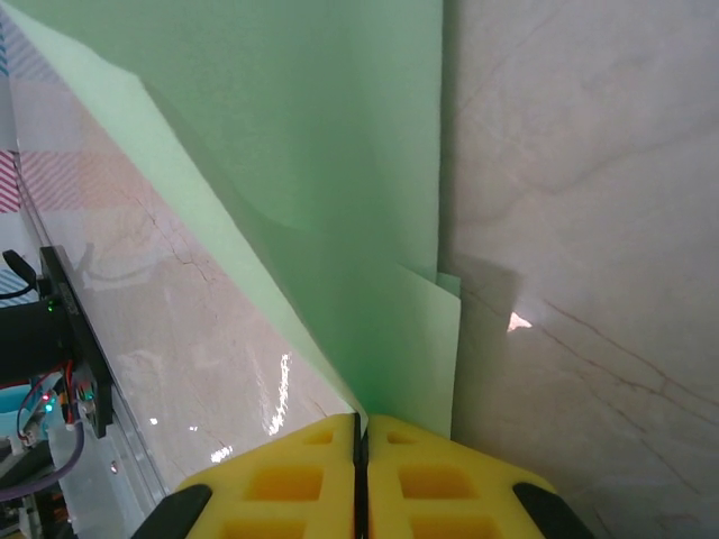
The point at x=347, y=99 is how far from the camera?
7.4 cm.
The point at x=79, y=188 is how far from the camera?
29.3 cm.
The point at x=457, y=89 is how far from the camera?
7.0 cm.
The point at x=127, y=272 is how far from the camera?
23.4 cm.
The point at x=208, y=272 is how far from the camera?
15.5 cm.
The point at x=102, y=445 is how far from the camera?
37.9 cm.
